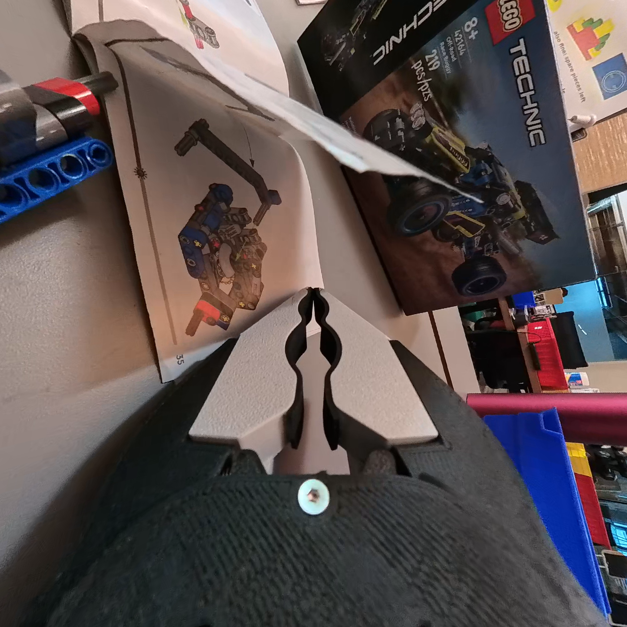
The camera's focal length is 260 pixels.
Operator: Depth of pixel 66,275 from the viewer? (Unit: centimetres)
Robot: Looks like 8.1 centimetres.
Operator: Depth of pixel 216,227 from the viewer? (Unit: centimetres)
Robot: Looks like 12.3 centimetres.
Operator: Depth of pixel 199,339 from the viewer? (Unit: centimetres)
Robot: Looks like 10.8 centimetres.
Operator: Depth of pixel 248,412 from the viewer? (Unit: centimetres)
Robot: Looks like 6.9 centimetres.
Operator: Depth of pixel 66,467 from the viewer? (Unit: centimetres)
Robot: Looks like 7.3 centimetres.
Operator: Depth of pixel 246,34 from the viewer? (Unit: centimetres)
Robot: Looks like 14.2 centimetres.
